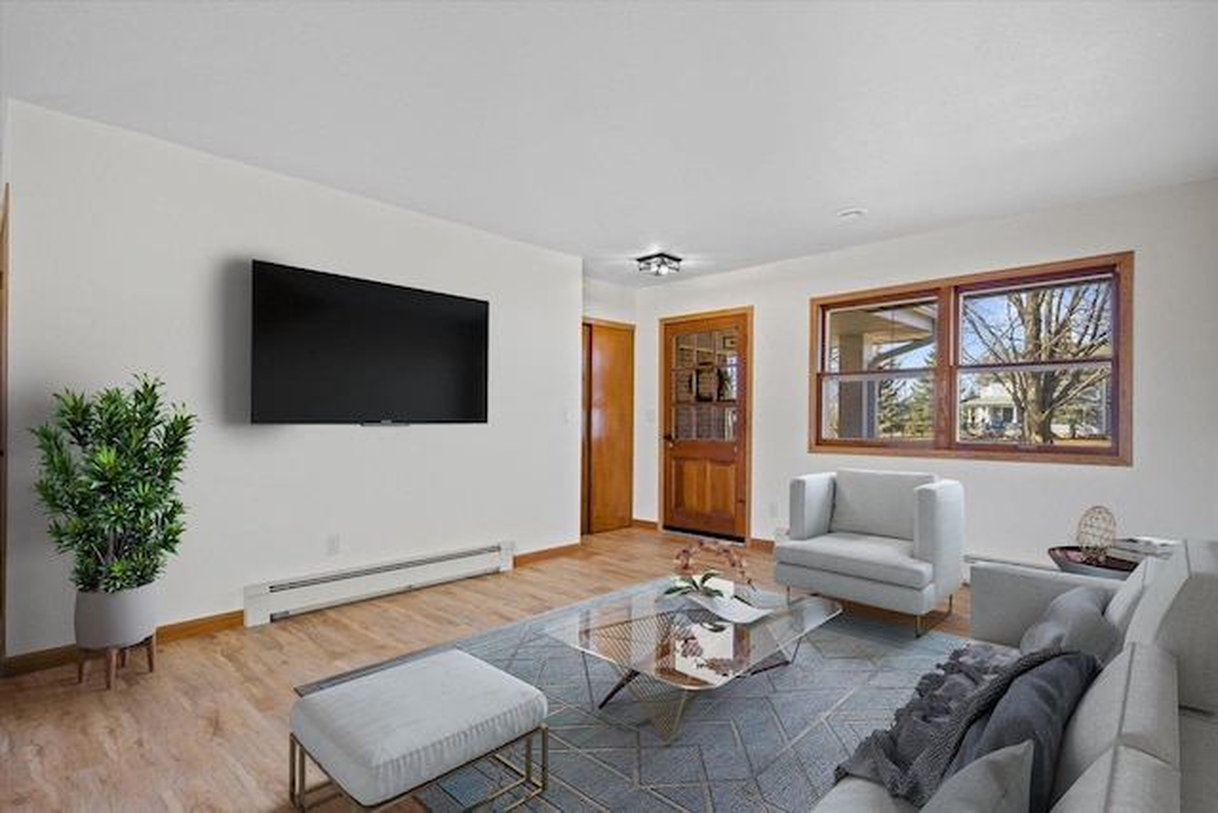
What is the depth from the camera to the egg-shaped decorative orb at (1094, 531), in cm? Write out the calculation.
Edge pixels: (1096, 504), (1096, 564)
Real size across the view ≈ 29.7 cm
Apparent size = 564 - 504 = 60 px
Focal length ≈ 610 px
Depth = focal length · real size / apparent size = 610 · 29.7 / 60 = 301.9 cm
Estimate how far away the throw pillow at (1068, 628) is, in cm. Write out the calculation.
Edge pixels: (1020, 640), (1118, 640)
Real size across the view ≈ 27.7 cm
Apparent size = 1118 - 1020 = 98 px
Depth = focal length · real size / apparent size = 610 · 27.7 / 98 = 172.4 cm
